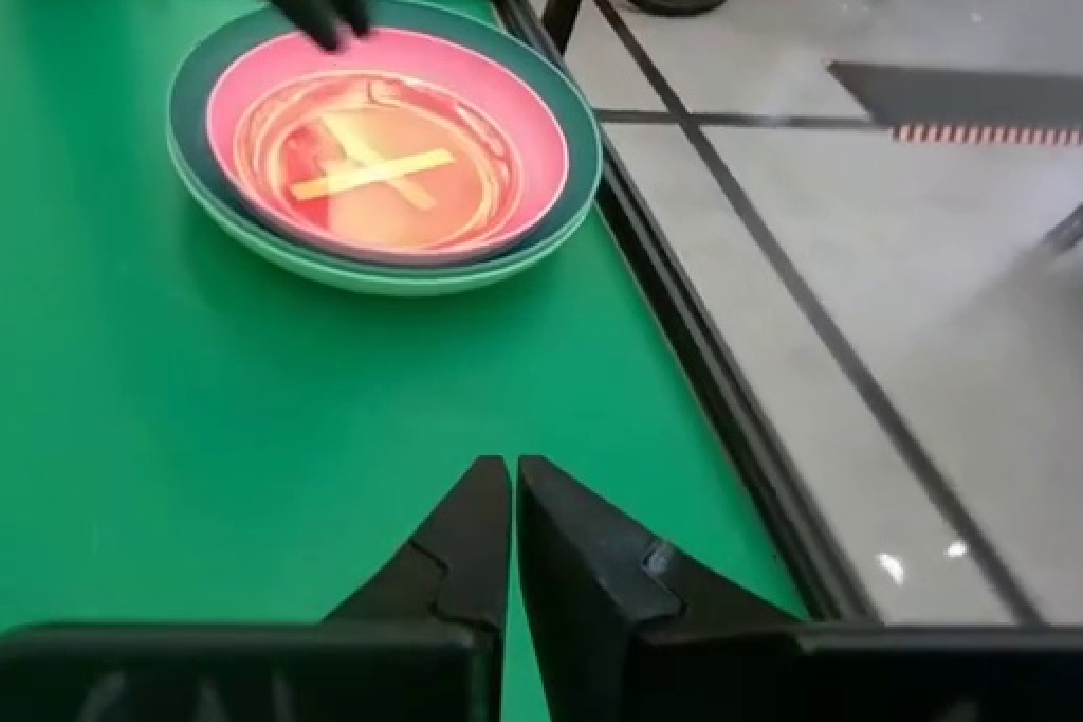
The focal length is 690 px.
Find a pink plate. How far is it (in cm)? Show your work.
Pixel: (388, 140)
Edge pixels: (210, 146), (565, 146)
Size in pixels = 565 − 210 = 355 px
Real size ≈ 19.7 cm
Depth = focal length × real size ÷ size in pixels = 690 × 19.7 ÷ 355 = 38.3 cm
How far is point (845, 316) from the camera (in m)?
1.771
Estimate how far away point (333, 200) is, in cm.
37.1
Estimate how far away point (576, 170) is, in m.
0.396
